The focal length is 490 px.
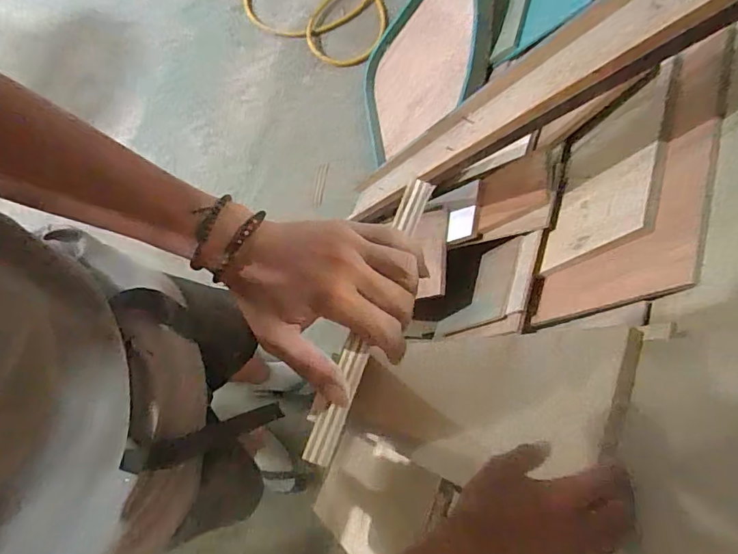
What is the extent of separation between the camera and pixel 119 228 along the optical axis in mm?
339

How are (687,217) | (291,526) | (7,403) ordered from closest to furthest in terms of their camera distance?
(7,403), (687,217), (291,526)

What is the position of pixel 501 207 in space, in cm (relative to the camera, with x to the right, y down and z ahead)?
(29.4, -15.4, 108.1)

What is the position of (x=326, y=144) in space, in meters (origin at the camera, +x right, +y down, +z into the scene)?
(-0.151, -0.466, 1.721)

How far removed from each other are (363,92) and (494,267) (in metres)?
0.920

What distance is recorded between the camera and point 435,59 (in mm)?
1471

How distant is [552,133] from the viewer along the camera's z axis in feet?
3.402

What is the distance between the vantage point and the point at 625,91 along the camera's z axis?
85.8 centimetres

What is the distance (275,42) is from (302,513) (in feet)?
5.436

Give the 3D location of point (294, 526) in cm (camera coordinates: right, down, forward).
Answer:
(-20.3, 68.2, 133.3)

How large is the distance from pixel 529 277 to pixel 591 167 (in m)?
0.238

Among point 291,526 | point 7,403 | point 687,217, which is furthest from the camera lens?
point 291,526

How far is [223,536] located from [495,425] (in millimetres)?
1042

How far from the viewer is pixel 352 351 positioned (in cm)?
33.1

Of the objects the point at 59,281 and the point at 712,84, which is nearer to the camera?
the point at 59,281

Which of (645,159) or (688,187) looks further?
(645,159)

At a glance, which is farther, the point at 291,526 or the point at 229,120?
the point at 229,120

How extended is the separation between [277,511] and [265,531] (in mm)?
57

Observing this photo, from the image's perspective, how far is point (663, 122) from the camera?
0.765 m

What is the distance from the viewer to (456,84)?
144.0 centimetres

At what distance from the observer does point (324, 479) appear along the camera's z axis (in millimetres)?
1337

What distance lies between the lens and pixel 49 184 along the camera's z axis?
318mm

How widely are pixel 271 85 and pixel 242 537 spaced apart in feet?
5.034
